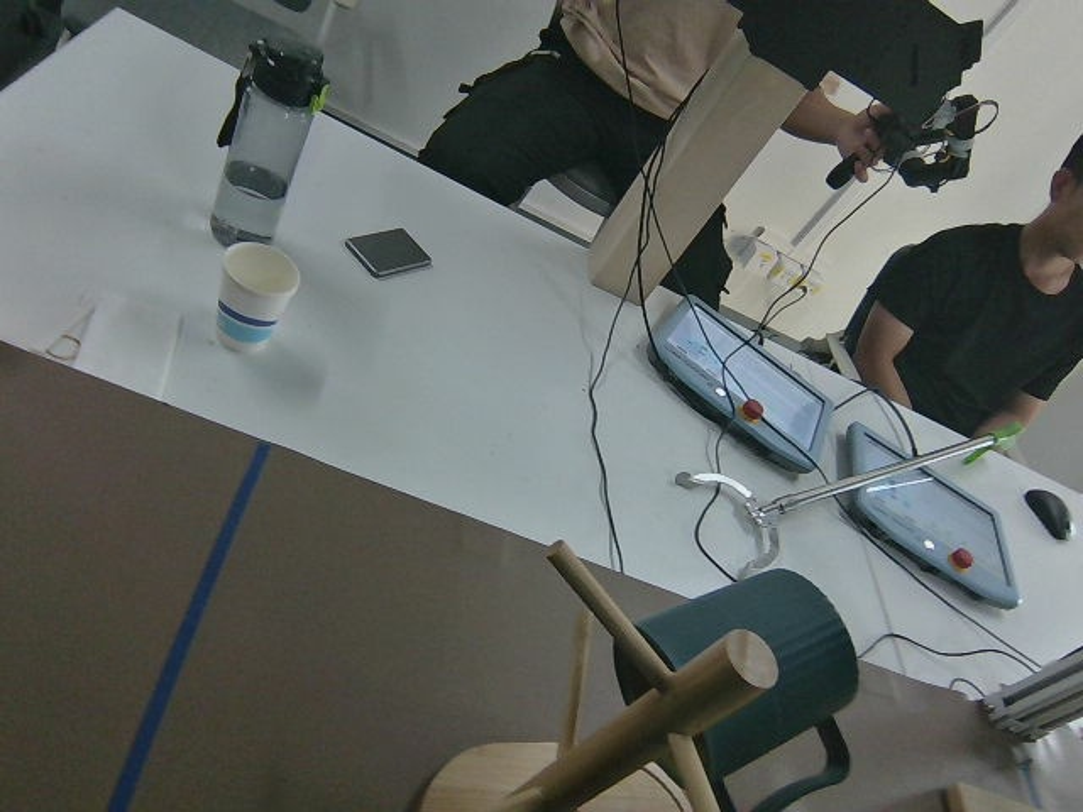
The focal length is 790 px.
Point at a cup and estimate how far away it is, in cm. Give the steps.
Position in the image: (261, 278)
Endpoints: (251, 351), (264, 244)
Size in the image = sqrt((264 - 251)^2 + (351 - 244)^2) = 108 px
Real size: about 11.0 cm
Depth = focal length * real size / size in the image = 790 * 11.0 / 108 = 80.5 cm
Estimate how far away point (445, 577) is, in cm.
61.4
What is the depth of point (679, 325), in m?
1.218
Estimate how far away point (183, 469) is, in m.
0.564
